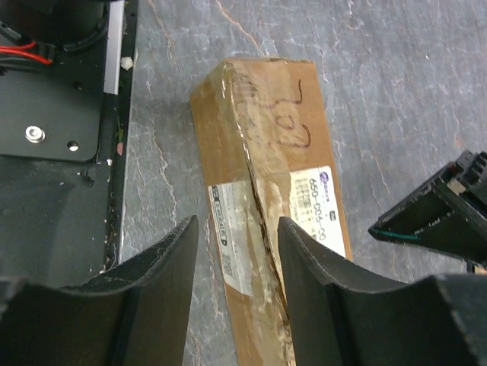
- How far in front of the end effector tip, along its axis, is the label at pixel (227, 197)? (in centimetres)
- Still 4.7 centimeters.
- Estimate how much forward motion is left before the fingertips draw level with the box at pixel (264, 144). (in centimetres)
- Something like 5.6 centimeters.
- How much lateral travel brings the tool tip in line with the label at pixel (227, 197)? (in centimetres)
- 0.8 centimeters left, roughly.
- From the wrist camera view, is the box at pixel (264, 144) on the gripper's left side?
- No.
